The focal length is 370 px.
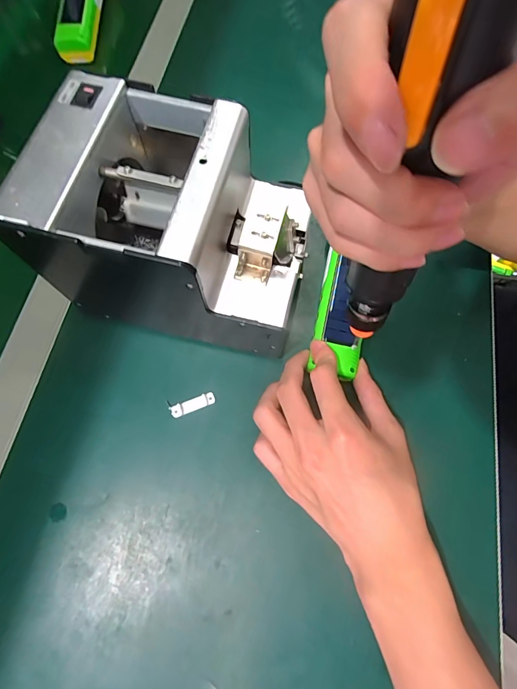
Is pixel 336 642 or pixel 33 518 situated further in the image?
pixel 33 518

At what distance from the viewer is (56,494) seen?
0.30 meters

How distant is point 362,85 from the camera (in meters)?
0.10

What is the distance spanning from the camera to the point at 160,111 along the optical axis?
9.83 inches

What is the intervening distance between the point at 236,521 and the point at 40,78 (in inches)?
32.07

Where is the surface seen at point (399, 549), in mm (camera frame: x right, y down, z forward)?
(91, 131, 238)

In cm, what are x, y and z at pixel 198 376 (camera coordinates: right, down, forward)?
(-5.2, 2.8, 32.6)

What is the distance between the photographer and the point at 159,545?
29.1 centimetres

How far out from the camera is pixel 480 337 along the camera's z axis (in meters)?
0.34

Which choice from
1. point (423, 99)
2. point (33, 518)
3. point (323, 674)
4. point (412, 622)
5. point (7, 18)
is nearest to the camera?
point (423, 99)

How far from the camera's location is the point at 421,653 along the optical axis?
8.83 inches

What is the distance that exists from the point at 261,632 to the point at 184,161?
1.157 feet

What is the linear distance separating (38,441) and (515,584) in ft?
1.60

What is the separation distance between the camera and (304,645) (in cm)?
26.9

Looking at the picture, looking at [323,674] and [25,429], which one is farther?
[25,429]

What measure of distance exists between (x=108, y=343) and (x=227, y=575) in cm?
21.5

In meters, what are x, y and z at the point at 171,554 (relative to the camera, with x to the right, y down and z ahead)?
(-0.065, 0.159, 0.288)

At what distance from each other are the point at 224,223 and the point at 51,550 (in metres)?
0.28

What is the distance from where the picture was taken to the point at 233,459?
310mm

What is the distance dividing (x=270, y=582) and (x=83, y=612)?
0.443 feet

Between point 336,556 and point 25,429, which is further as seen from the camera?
point 25,429

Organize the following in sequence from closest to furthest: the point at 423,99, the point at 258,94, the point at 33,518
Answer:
1. the point at 423,99
2. the point at 33,518
3. the point at 258,94

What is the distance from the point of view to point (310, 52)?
0.46m
